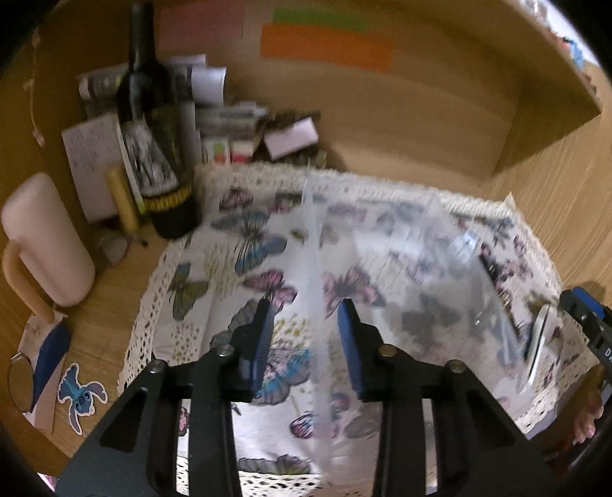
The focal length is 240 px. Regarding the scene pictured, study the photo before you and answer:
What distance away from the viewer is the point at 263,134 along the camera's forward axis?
11.36 inches

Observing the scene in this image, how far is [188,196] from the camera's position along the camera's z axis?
0.25 meters

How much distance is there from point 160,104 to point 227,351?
0.22 meters

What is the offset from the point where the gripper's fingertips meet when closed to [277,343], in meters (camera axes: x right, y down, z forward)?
(-0.022, 0.042, 0.048)

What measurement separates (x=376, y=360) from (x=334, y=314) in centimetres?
13.5

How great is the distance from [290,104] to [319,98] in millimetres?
46

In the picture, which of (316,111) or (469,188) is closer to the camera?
(316,111)

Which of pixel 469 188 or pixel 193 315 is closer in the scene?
pixel 193 315

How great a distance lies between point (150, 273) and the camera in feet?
0.74

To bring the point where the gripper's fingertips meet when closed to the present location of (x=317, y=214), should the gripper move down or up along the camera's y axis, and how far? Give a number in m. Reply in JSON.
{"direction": "up", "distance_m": 0.078}

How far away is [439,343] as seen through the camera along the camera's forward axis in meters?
0.19

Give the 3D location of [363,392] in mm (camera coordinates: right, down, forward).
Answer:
(19, 46, 64)

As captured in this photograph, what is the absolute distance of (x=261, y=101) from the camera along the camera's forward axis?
303mm

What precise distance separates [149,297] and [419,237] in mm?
347

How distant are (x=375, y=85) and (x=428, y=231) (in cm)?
24.0

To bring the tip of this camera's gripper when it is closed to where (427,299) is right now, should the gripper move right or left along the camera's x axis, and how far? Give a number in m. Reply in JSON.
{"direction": "right", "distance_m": 0.132}

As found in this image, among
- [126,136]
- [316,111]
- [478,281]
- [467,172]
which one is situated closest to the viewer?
[126,136]

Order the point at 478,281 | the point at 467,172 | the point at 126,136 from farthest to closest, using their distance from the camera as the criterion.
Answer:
the point at 467,172 > the point at 478,281 > the point at 126,136

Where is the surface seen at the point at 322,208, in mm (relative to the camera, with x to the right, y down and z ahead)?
(22, -52, 305)

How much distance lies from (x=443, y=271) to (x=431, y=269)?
20mm

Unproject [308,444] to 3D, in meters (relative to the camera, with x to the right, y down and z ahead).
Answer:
(0.002, 0.140, 0.125)

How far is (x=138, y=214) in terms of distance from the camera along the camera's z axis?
10.34 inches

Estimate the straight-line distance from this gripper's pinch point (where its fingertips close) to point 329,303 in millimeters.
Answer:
88

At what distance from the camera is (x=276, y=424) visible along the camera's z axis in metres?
0.13

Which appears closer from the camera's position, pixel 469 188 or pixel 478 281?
pixel 478 281

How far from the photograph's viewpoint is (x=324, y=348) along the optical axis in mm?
182

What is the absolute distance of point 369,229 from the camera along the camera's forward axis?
298 mm
